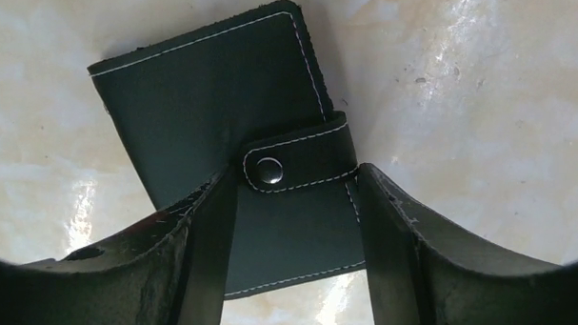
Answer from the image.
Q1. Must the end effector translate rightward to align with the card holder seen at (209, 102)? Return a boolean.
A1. False

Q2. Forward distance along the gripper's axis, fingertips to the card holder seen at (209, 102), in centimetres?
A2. ~1.1 centimetres.

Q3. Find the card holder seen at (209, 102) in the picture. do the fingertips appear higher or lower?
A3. Lower.

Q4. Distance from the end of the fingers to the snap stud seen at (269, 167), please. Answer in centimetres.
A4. ~1.4 centimetres.

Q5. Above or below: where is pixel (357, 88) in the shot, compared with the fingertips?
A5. Above.

